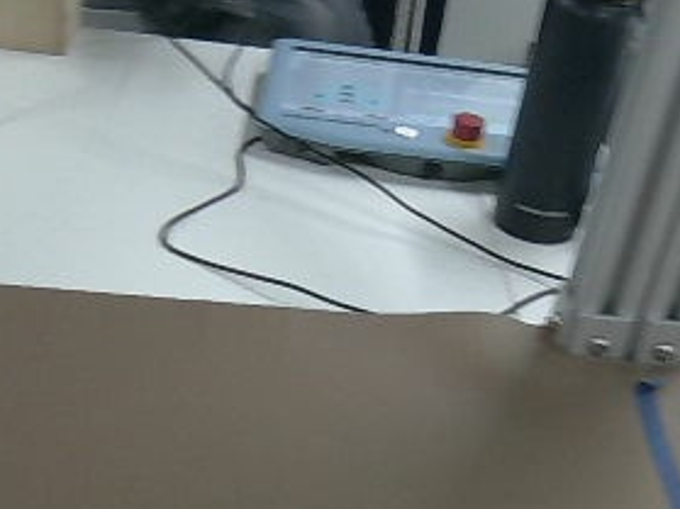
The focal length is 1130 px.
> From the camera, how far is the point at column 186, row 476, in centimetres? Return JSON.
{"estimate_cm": 42}
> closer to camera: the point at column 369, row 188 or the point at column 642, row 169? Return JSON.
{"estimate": "point at column 642, row 169"}
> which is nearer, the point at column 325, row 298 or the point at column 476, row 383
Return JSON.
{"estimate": "point at column 476, row 383"}
